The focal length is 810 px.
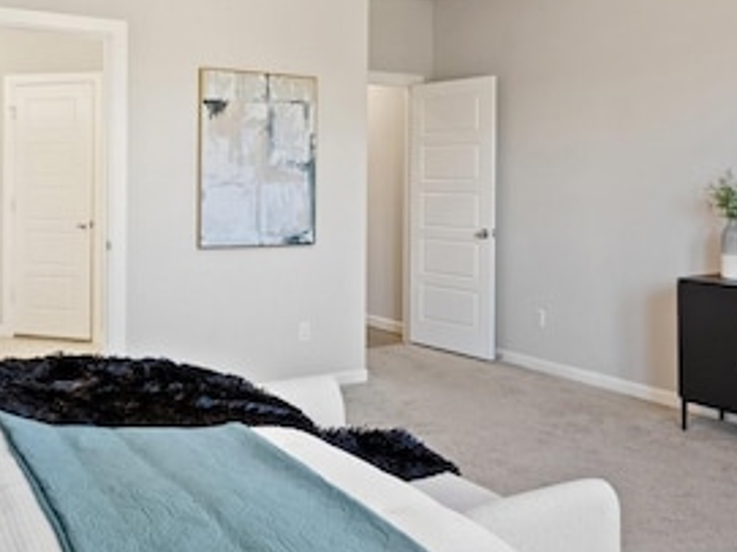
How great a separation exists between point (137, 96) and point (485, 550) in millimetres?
3573

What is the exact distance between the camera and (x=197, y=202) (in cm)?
463

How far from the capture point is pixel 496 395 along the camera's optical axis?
16.8ft

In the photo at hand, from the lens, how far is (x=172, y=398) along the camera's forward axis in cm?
243

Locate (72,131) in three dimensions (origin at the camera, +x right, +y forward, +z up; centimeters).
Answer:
(-236, 617, 115)

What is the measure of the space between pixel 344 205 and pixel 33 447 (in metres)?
3.50

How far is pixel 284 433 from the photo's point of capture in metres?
2.10

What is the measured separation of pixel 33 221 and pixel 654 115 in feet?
15.2

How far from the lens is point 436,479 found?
2300 mm

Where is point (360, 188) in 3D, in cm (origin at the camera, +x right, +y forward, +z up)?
(-7, 523, 57)

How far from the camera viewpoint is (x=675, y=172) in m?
4.90

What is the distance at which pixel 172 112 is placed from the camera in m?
4.50

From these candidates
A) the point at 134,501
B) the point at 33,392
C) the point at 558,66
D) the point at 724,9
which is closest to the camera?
the point at 134,501

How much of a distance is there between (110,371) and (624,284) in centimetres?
353

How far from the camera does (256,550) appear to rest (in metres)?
1.38

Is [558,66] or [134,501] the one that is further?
[558,66]

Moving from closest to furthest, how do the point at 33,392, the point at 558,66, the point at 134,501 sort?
the point at 134,501 < the point at 33,392 < the point at 558,66

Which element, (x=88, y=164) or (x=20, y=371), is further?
(x=88, y=164)

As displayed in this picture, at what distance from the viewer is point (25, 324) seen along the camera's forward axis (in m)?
6.36

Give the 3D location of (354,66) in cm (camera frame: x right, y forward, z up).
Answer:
(-10, 515, 136)

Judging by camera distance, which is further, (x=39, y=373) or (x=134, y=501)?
(x=39, y=373)

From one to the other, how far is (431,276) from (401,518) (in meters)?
4.93

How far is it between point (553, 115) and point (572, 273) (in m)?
1.07
